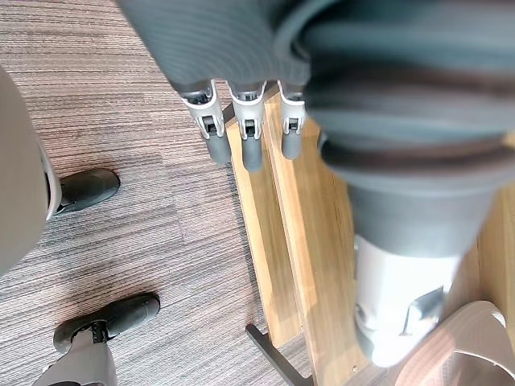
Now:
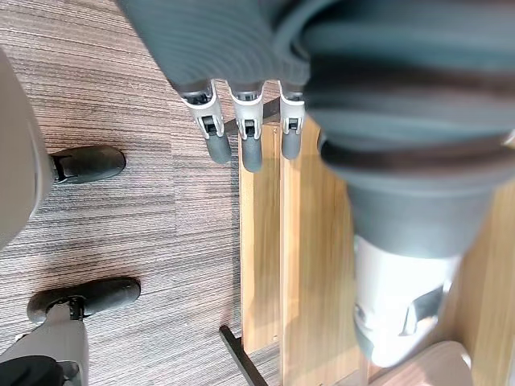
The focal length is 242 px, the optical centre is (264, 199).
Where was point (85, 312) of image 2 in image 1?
[109, 334]
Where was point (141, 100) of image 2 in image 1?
[122, 117]
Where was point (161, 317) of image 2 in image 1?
[185, 326]
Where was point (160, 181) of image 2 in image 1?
[157, 193]
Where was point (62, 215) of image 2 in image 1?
[68, 244]
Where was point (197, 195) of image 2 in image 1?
[197, 200]
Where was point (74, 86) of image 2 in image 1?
[54, 115]
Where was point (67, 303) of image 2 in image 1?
[89, 329]
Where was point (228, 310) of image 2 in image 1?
[251, 308]
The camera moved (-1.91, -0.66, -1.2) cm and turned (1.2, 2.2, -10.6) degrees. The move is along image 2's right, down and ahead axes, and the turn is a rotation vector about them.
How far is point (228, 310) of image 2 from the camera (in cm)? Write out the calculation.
Same point in image 1: (251, 308)
Lens distortion: small
With the camera's turn undone = (251, 308) rotated by (-1.2, -2.2, 10.6) degrees = (221, 309)
Disparity in x = 221 − 228 = -7 px, too small to triangulate
Depth by eye ≈ 67.1 cm
